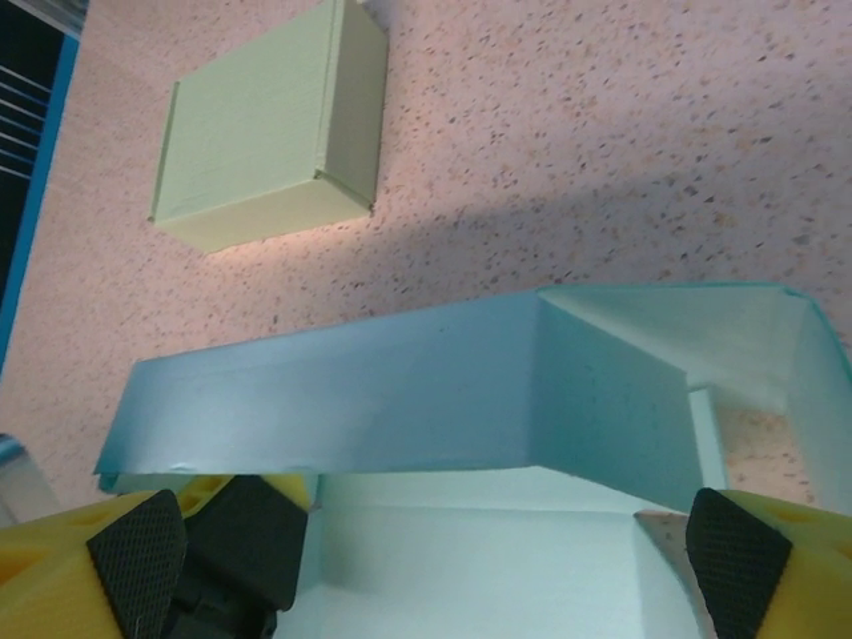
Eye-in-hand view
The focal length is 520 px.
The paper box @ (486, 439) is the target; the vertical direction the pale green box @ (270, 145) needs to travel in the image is down.
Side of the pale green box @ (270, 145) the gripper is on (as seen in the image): right
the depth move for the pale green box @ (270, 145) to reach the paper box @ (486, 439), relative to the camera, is closer
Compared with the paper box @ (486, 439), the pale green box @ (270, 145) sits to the left in the photo.
